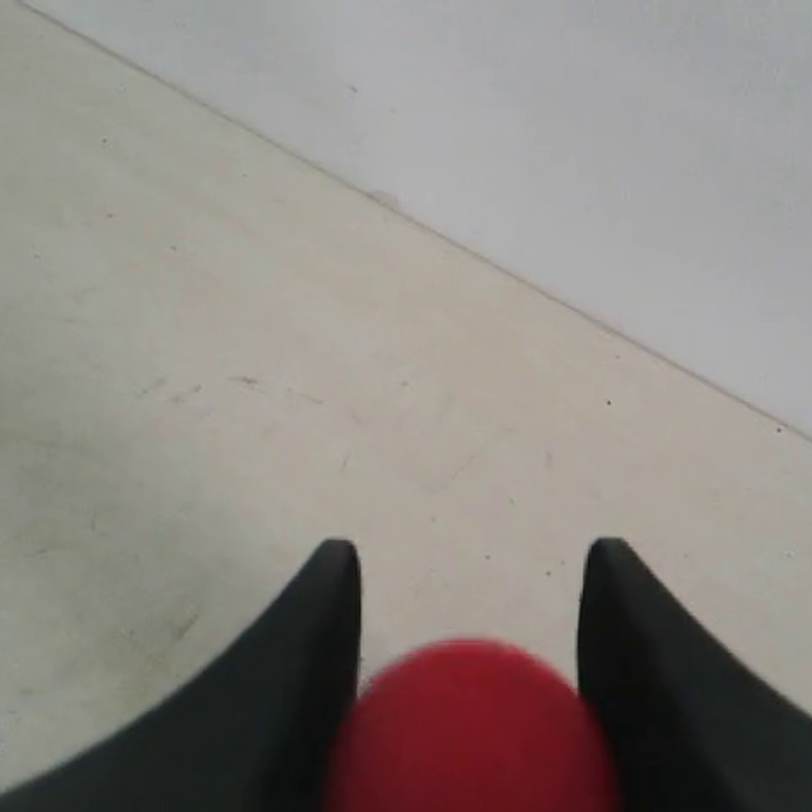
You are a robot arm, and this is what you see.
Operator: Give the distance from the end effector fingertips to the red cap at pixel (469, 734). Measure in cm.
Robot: Around 2.9 centimetres
